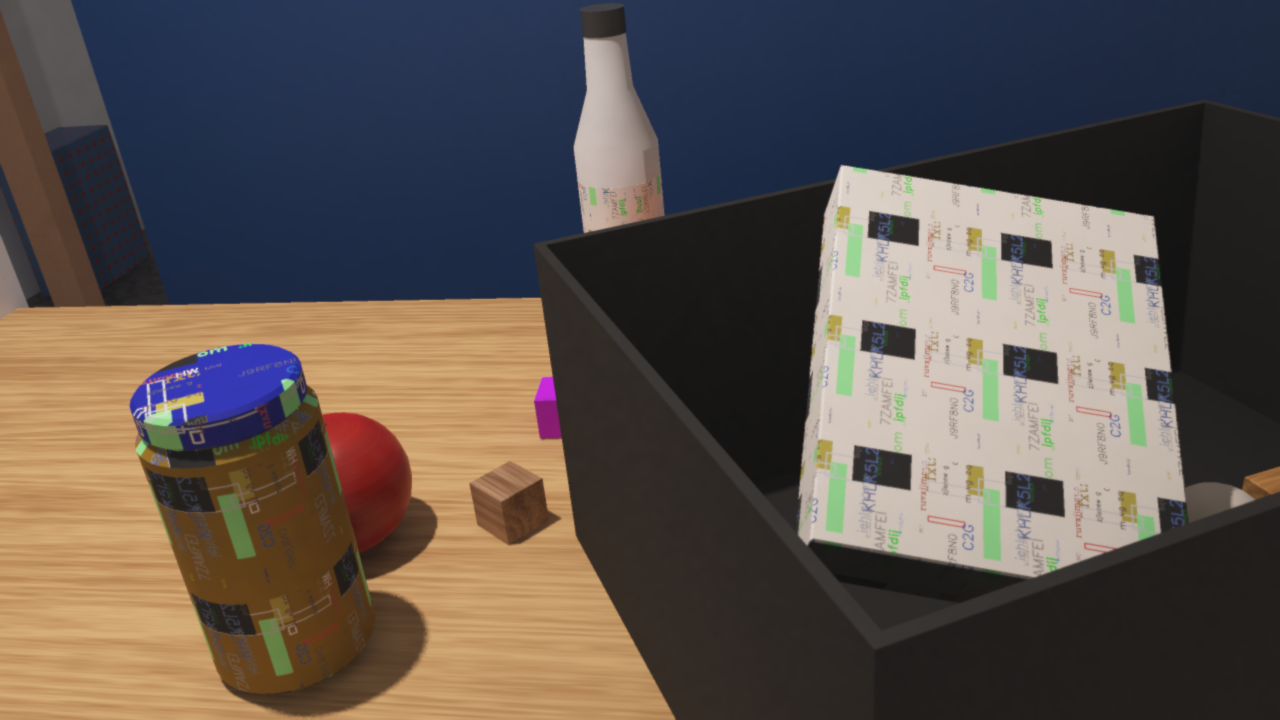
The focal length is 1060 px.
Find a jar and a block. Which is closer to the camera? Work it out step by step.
Jar: at (255, 515), depth: about 44.0 cm
Block: at (509, 502), depth: about 56.5 cm
Depths: 44.0 < 56.5
Answer: jar
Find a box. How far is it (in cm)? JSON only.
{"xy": [983, 388], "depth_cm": 38.1}
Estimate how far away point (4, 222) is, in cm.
334.2
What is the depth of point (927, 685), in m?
0.256
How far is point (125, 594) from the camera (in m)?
0.566
